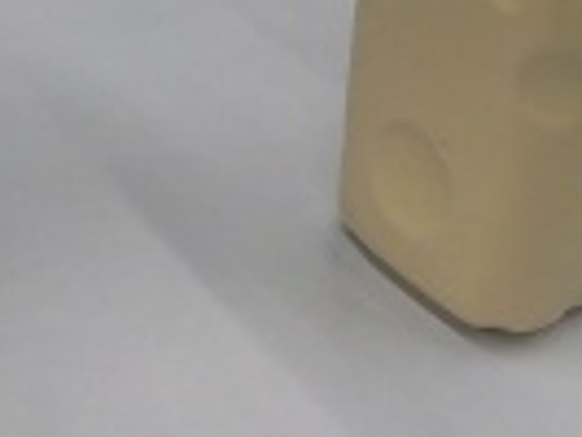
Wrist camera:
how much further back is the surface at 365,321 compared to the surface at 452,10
50 mm
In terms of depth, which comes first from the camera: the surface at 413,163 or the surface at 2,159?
The surface at 413,163
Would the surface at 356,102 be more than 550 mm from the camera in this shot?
Nope
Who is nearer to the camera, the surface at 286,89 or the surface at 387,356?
The surface at 387,356
